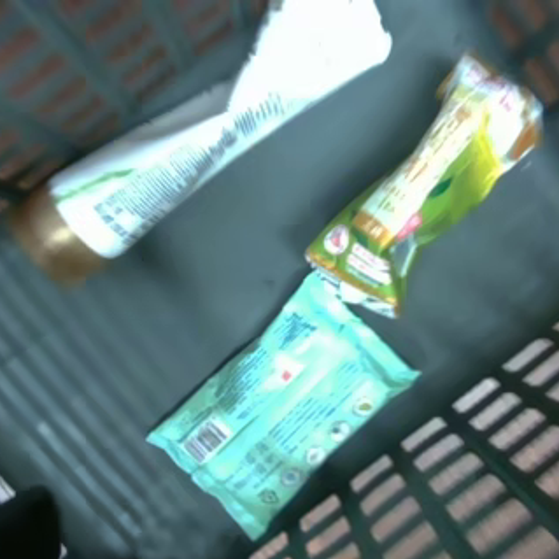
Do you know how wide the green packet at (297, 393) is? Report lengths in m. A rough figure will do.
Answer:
Something like 0.08 m.
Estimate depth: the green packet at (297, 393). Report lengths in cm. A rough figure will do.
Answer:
Looks like 32 cm.
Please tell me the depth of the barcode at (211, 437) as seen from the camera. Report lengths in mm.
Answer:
Its depth is about 323 mm.
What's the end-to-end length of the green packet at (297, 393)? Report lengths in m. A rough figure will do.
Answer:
Roughly 0.13 m at its longest.
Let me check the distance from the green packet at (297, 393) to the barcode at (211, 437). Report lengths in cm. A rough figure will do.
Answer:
My estimate is 6 cm.
